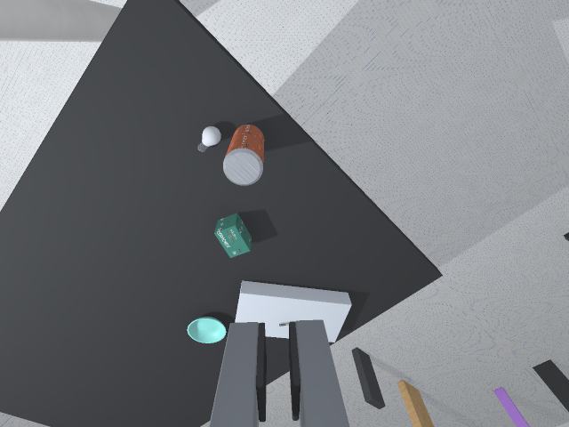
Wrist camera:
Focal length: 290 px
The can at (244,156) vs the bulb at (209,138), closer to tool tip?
can
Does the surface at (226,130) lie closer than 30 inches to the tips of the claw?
yes
